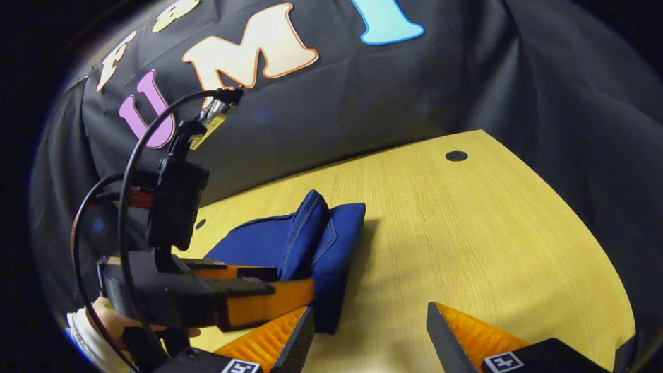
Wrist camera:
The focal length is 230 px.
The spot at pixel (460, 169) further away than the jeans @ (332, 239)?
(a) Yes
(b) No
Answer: (a)
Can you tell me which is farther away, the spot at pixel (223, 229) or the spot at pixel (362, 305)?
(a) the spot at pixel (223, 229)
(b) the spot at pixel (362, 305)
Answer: (a)
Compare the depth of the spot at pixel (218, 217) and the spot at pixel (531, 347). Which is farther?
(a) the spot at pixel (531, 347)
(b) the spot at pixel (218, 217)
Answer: (b)
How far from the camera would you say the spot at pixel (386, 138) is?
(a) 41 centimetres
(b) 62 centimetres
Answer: (b)
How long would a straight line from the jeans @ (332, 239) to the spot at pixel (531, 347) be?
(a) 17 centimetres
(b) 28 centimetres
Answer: (b)
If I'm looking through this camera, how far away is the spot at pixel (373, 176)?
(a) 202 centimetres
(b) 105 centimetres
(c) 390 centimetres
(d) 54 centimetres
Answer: (d)
